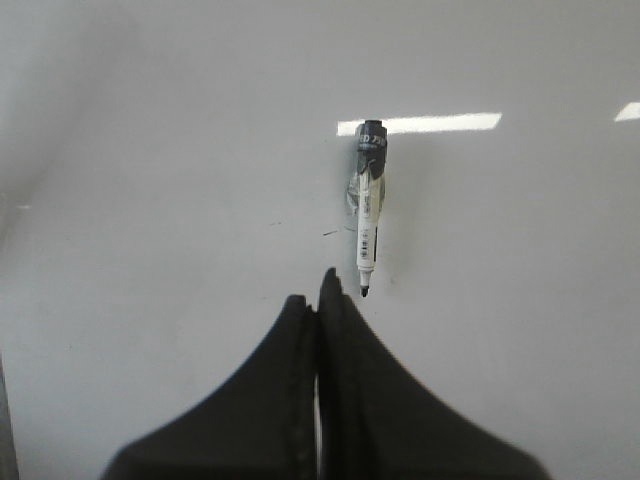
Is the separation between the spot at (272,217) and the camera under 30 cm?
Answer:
No
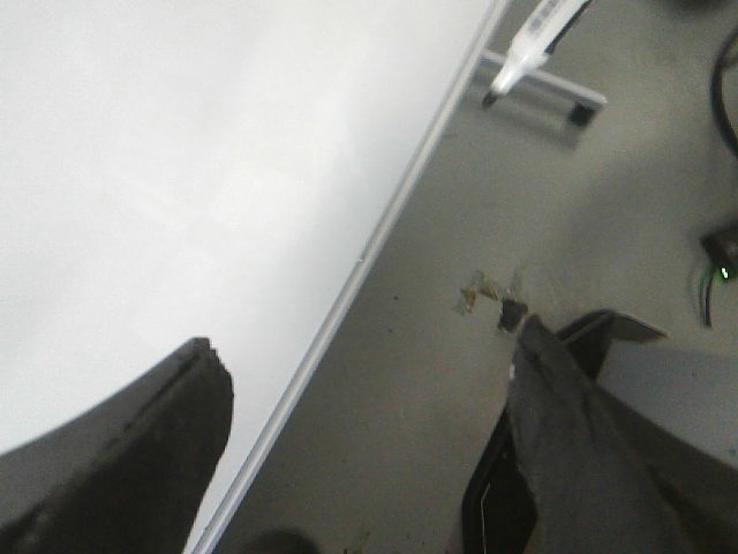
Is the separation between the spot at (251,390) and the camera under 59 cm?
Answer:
Yes
